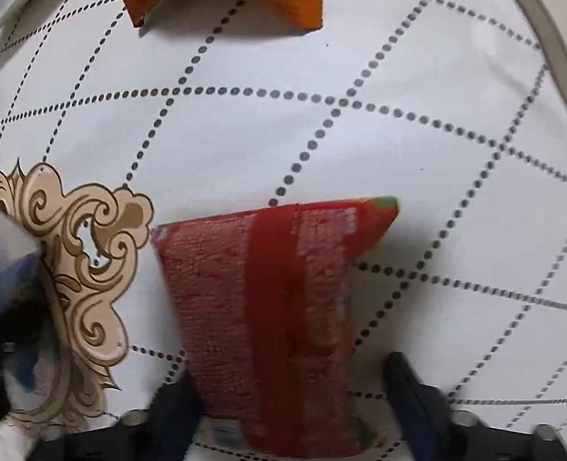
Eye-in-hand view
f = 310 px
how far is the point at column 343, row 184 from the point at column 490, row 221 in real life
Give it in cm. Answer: Approx. 5.2 cm
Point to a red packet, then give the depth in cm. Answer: column 270, row 317, 8.1 cm
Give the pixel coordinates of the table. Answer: column 399, row 88
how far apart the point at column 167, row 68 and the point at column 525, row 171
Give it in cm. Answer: Approx. 12.8 cm
